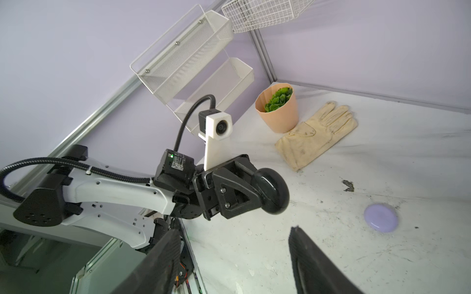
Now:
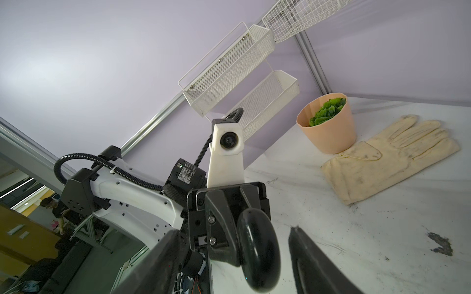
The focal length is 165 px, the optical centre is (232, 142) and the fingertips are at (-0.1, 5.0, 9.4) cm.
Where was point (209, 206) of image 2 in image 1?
[219, 181]
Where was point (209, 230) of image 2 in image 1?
[223, 198]
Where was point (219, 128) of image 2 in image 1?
[214, 118]
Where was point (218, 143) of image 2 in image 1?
[215, 131]
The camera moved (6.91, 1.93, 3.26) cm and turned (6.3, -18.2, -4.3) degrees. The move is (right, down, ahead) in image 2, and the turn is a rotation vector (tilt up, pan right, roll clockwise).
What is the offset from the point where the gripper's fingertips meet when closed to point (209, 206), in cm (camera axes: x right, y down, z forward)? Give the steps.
Match in image 1: (219, 181)
Lens distortion: small
Corrected for the turn = (219, 181) rotated by (-6.3, 18.2, 4.3) degrees = (269, 203)
Disparity in x = 269 - 209 = 60 px
Pixels from centre = 269 - 232 = 37 px
Depth = (focal length * move right - pixels from centre * move ahead) / disparity = (165 * 6.91 - 37 * 3.26) / 60 = (1140.15 - 120.62) / 60 = 1019.53 / 60 = 17.0 cm
Right of the camera: about -2.4 cm
Down from the camera: about 6.3 cm
From the fingertips = (right, down, depth) - fingertips = (-2.4, 6.3, 17.0) - (-0.1, 5.0, 9.4) = (-2.3, 1.3, 7.6) cm
Between the fingers? no
